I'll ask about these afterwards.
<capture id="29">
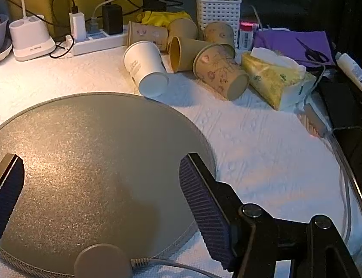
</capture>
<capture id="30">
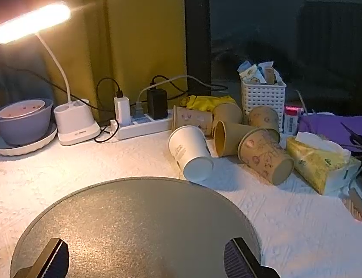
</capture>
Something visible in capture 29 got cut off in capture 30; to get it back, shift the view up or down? down
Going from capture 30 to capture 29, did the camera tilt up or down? down
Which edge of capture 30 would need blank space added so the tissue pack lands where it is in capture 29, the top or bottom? bottom
